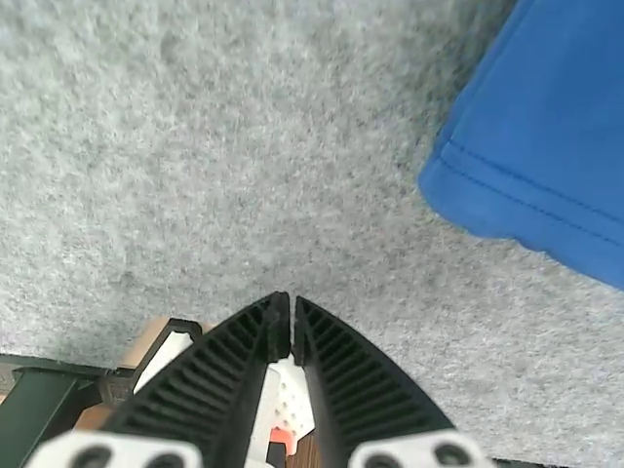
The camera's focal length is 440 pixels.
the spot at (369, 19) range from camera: 15.0 cm
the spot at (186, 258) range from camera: 21.7 cm
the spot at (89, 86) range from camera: 17.2 cm
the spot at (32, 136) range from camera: 18.7 cm
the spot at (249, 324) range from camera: 11.9 cm
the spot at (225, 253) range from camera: 21.2 cm
